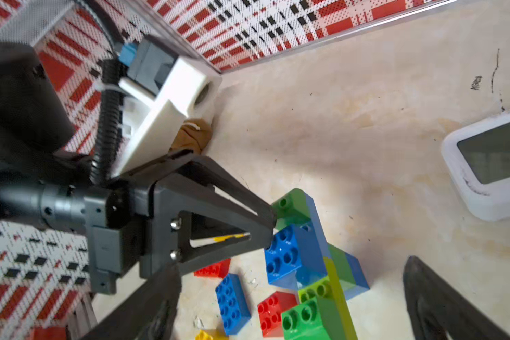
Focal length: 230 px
Hey, can you tell whether the gripper is left or right of the green end brick near 313,328 in this picture?
left

For a robot that picked up the blue brick near 230,297, which way would it carry it to reach the green end brick near 313,328, left or right in the frame?
right

compared to the blue brick near 230,297, is the green end brick near 313,328 closer to or farther from the camera?
closer

